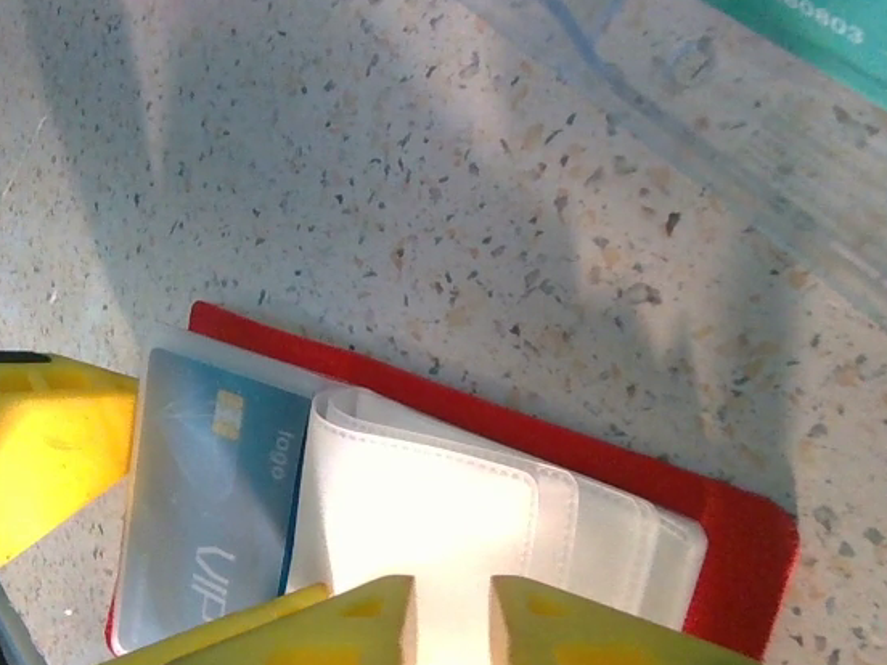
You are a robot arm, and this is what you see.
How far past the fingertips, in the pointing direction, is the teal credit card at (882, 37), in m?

Something like 0.025m.

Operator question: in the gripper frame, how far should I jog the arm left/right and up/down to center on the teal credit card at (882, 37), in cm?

Move 5.6cm to the right and 7.6cm up.

